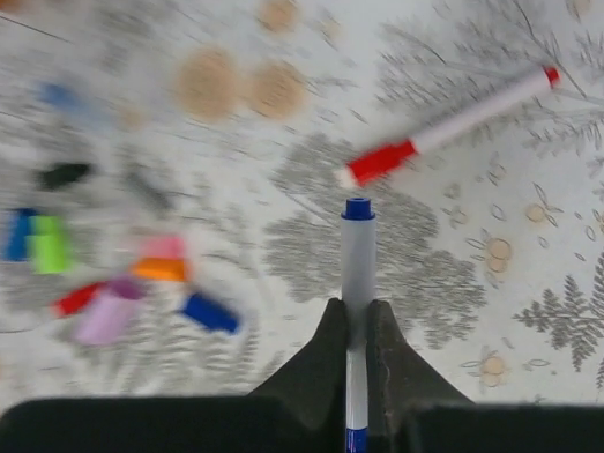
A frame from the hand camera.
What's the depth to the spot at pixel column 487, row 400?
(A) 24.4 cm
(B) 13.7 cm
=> A
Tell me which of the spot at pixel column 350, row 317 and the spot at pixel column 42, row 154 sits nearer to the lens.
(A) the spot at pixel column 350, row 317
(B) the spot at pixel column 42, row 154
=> A
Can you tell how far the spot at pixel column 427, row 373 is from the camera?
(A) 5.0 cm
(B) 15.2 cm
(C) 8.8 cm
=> C
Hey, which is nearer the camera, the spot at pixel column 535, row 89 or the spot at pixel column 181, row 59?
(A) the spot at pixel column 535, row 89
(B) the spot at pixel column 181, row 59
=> A
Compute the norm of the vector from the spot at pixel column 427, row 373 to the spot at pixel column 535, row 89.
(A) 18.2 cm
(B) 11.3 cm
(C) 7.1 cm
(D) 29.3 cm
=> A
